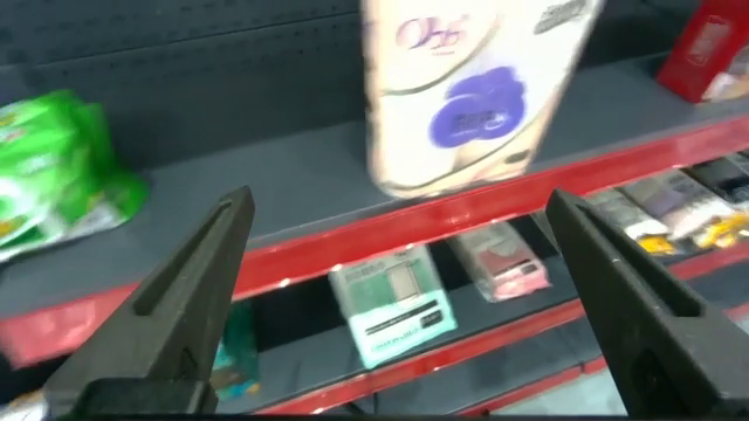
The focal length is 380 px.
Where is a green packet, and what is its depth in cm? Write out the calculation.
Pixel: (59, 176)
Endpoints: (34, 98), (78, 237)
Size in the image = sqrt((78 - 34)^2 + (237 - 98)^2) = 146 px
True size: about 11.0 cm
Depth = focal length * true size / size in the image = 380 * 11.0 / 146 = 28.6 cm
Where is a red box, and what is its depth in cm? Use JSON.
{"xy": [702, 47], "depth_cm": 41.5}
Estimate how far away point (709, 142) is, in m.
0.43
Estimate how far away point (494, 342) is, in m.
0.71
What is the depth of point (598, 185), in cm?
40.5
